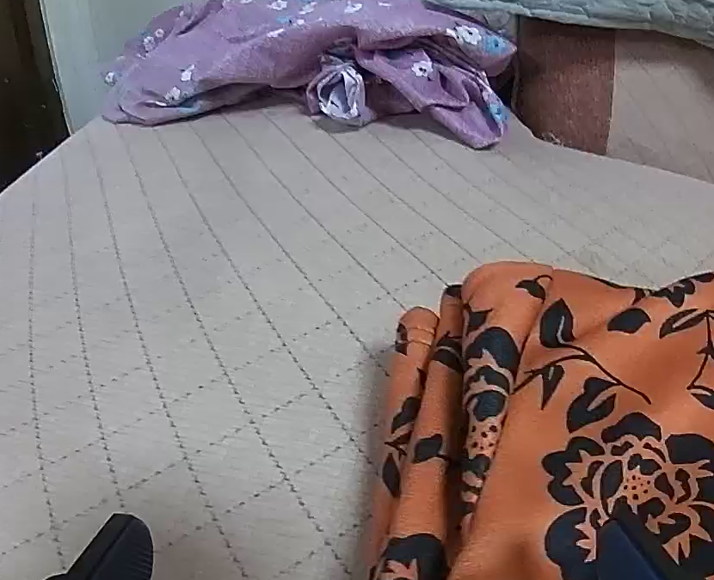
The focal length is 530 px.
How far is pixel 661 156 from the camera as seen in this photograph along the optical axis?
1.708ft

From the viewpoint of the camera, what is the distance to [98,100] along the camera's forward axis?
98.4 cm

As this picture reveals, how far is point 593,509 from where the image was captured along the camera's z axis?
0.458ft

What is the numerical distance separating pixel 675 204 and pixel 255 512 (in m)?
0.447

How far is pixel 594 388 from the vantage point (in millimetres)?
174

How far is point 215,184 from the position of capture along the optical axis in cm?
42.8

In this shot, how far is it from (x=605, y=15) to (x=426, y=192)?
0.281m

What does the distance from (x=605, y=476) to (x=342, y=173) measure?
1.109 feet

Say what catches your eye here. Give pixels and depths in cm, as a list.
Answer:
- crumpled purple flowered garment (304,51): 47.4 cm
- quilted bed (115,292): 31.7 cm

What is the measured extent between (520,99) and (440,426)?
0.516 m

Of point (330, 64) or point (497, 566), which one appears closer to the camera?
point (497, 566)

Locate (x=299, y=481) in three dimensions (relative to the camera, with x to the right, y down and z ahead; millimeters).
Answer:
(-24, 78, 206)

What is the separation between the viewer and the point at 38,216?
0.417m

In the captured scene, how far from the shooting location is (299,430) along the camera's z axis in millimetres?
228

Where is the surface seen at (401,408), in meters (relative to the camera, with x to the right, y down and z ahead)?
(0.018, 0.047, 0.205)

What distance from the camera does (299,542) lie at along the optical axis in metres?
0.183

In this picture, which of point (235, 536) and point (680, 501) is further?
point (235, 536)

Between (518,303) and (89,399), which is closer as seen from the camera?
(518,303)
